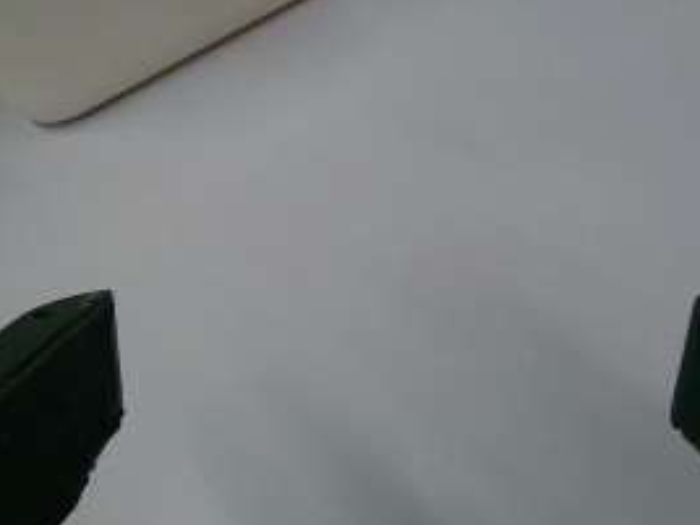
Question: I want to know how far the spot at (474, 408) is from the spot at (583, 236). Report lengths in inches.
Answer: roughly 3.2 inches

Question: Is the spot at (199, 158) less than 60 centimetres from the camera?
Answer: yes

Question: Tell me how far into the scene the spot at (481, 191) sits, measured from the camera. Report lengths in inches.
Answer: roughly 9.4 inches

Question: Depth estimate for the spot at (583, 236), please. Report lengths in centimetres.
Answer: roughly 21.3 centimetres

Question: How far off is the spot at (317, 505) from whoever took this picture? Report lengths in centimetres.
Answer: roughly 16.4 centimetres

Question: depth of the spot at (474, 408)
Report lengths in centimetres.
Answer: roughly 17.5 centimetres

